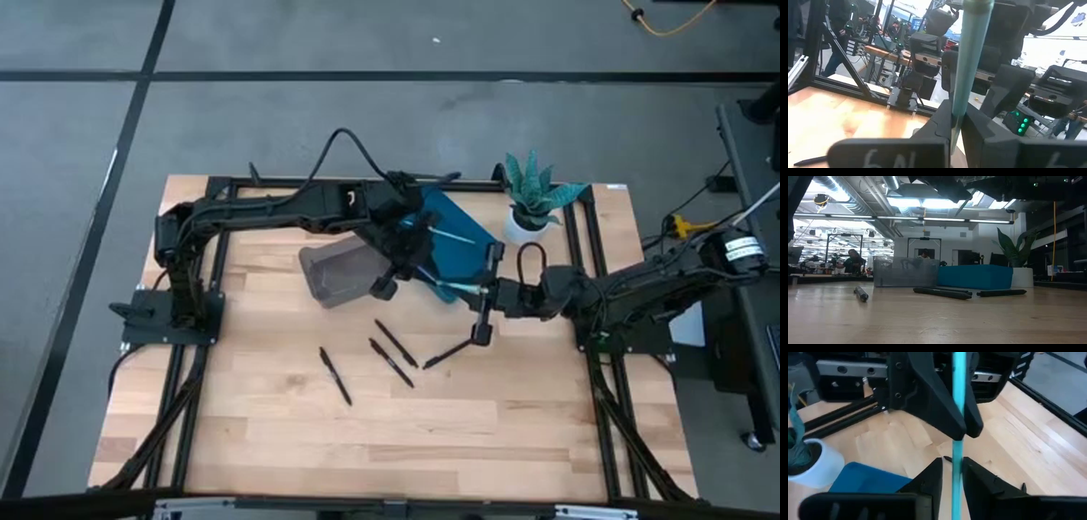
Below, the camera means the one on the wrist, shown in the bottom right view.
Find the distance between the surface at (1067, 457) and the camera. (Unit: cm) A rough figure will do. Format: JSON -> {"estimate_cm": 35}
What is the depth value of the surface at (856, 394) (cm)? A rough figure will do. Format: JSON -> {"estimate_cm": 14}
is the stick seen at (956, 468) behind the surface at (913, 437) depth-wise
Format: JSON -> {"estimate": false}
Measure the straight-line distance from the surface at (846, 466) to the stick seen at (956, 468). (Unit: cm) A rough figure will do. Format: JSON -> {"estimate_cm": 29}
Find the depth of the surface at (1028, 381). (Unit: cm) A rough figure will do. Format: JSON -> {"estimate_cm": 172}
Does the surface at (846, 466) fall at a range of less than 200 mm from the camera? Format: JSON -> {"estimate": false}
